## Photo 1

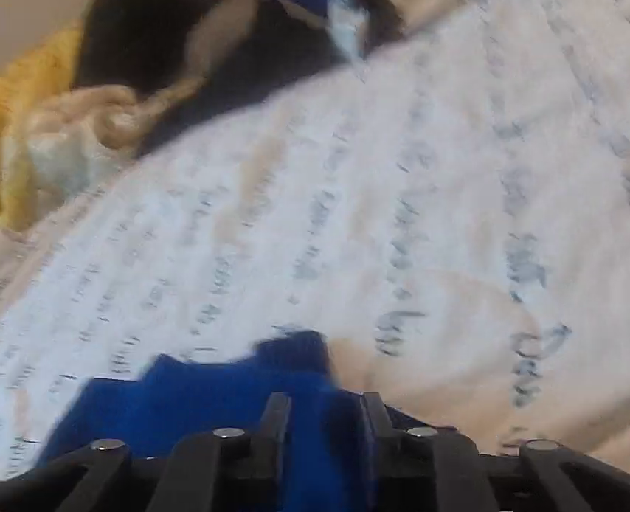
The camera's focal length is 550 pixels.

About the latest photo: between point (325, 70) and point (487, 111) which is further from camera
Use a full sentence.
Of point (325, 70) and point (487, 111), the one sitting further away is point (325, 70).

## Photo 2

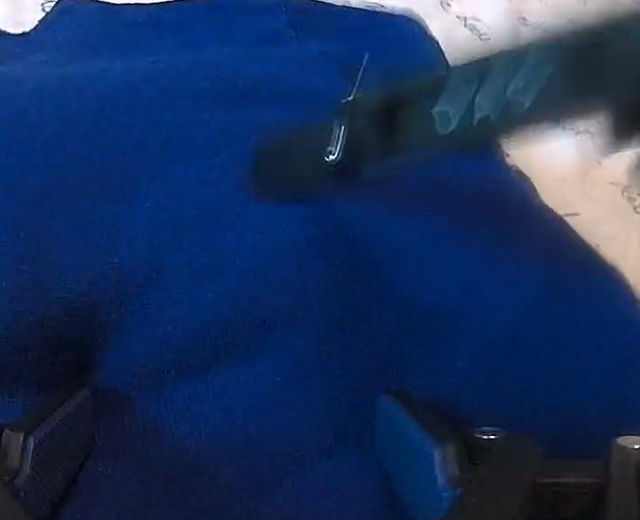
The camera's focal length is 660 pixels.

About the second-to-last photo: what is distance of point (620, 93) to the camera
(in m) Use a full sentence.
From where the picture was taken, point (620, 93) is about 0.309 meters away.

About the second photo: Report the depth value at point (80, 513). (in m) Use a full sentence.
The distance between the lens and point (80, 513) is 0.123 meters.

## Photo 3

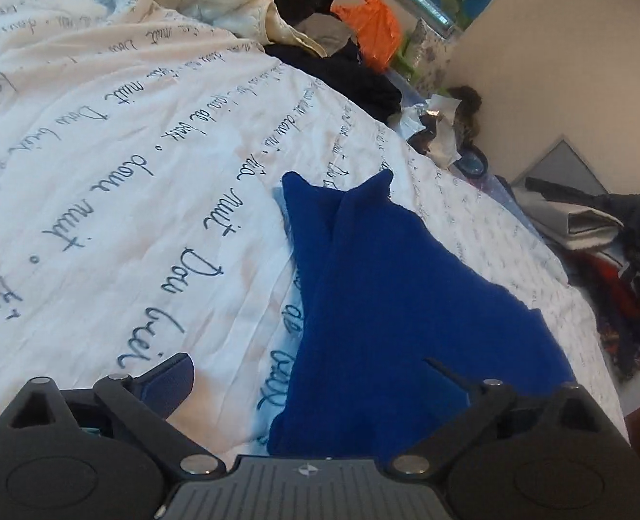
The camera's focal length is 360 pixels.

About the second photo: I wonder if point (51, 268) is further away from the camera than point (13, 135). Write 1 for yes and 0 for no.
0

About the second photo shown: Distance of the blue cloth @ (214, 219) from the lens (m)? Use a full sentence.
In camera coordinates, the blue cloth @ (214, 219) has a depth of 0.177 meters.

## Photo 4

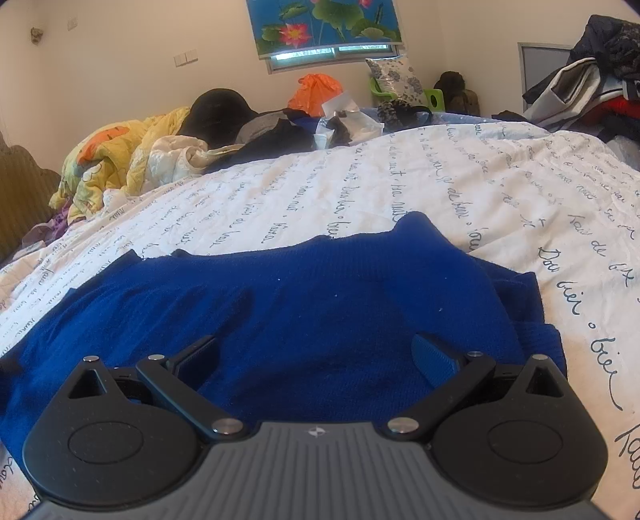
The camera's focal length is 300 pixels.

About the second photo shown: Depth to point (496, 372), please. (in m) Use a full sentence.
The scene depth at point (496, 372) is 0.165 meters.

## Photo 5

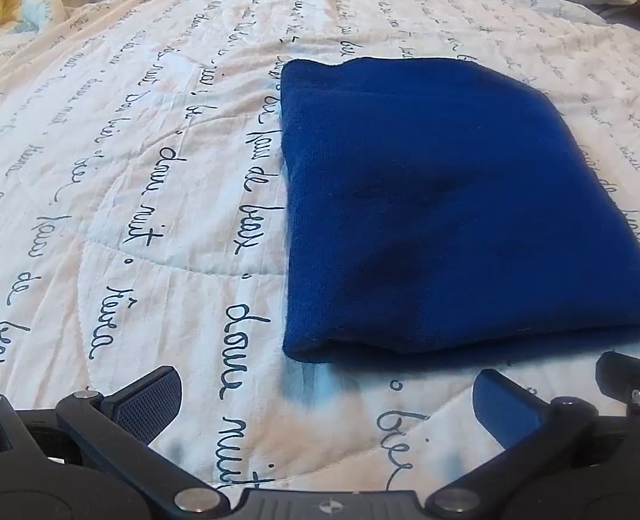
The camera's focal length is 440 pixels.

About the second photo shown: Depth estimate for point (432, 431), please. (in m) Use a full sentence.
The range from the camera to point (432, 431) is 0.112 meters.

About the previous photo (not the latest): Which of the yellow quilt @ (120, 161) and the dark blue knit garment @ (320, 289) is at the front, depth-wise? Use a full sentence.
Depth-wise, of the yellow quilt @ (120, 161) and the dark blue knit garment @ (320, 289), the nearer is the dark blue knit garment.

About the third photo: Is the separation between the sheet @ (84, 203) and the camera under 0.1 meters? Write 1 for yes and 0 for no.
0

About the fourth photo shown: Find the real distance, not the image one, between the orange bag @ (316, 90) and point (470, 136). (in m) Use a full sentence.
Measured point to point, the orange bag @ (316, 90) and point (470, 136) are 1.075 meters apart.

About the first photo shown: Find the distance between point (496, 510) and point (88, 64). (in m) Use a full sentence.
Taking depth into account, point (496, 510) and point (88, 64) are 0.991 meters apart.

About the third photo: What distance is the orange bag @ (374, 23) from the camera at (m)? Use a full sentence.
Along the camera's viewing axis, the orange bag @ (374, 23) is 1.209 meters out.

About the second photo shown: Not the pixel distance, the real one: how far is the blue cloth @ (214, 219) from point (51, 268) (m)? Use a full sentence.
A straight line from the blue cloth @ (214, 219) to point (51, 268) would be 0.046 meters long.

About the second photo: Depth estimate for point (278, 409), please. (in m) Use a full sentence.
The estimated depth of point (278, 409) from the camera is 0.150 meters.

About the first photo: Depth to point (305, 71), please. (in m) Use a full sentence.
The range from the camera to point (305, 71) is 0.684 meters.

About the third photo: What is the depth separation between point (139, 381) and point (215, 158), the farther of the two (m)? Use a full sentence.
Point (215, 158) sits deeper in the scene than point (139, 381), by 0.156 meters.

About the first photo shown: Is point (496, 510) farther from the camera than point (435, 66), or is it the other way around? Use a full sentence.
Of point (496, 510) and point (435, 66), the one with the larger depth is point (435, 66).

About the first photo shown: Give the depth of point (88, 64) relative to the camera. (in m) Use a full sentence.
As far as I can tell, point (88, 64) is 0.880 meters from the camera.

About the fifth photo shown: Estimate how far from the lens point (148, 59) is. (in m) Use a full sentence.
The estimated depth of point (148, 59) from the camera is 0.419 meters.

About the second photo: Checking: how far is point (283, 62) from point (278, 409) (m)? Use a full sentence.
The estimated distance from point (278, 409) to point (283, 62) is 0.144 meters.

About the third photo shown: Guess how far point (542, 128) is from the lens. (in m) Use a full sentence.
Point (542, 128) sits 2.125 meters from the camera.

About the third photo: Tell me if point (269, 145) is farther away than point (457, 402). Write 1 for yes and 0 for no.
1

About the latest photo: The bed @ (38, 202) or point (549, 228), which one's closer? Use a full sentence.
Measured from the camera, the closer of point (549, 228) and the bed @ (38, 202) is point (549, 228).

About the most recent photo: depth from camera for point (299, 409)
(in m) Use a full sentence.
The z-distance from the camera to point (299, 409) is 0.177 meters.

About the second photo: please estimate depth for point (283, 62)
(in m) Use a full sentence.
The image puts point (283, 62) at a depth of 0.243 meters.

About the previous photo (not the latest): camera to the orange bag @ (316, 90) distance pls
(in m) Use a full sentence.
The orange bag @ (316, 90) sits 1.335 meters from the camera.

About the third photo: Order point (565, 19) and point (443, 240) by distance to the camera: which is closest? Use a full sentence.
Between point (565, 19) and point (443, 240), the lens is nearest to point (443, 240).

